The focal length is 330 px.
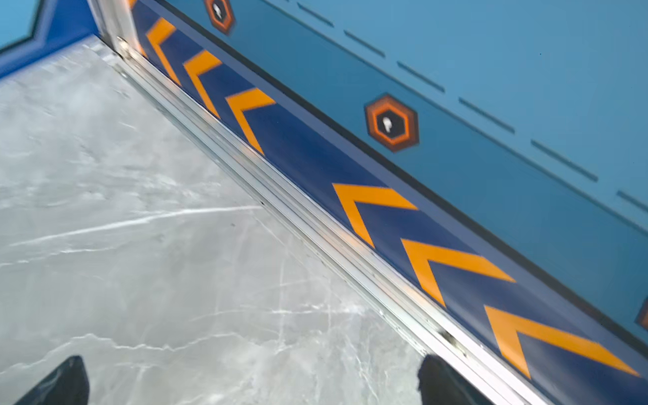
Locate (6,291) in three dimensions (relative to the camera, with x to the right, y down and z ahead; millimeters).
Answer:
(-264, 71, 235)

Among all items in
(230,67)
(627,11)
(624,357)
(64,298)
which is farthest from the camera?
(230,67)

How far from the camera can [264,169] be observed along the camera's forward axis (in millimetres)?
395

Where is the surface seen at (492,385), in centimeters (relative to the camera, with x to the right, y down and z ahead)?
(14.2, 15.0, 34.6)

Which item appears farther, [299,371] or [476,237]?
[476,237]

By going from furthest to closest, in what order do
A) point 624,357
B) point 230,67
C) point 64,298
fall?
point 230,67 > point 624,357 > point 64,298

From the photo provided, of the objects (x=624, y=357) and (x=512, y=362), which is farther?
(x=512, y=362)

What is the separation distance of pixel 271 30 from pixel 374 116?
115 millimetres

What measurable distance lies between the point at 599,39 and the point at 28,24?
0.54 m

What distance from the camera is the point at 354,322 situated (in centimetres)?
29.7

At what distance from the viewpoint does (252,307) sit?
0.28m

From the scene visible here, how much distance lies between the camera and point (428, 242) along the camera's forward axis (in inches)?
12.91

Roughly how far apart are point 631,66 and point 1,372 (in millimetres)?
414

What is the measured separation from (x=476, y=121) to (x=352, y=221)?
173 mm

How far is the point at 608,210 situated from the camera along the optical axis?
8.81 inches

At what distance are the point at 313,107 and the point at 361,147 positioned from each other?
0.180 feet

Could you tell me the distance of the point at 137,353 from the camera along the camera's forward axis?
24.3 centimetres

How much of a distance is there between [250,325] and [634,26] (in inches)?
10.74

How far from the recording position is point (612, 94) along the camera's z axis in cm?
18.9

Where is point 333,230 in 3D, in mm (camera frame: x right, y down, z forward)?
(6, 27, 370)

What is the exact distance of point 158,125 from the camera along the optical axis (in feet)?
1.14

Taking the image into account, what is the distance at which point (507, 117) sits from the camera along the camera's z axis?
22.1 centimetres

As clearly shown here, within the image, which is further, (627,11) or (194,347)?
(194,347)
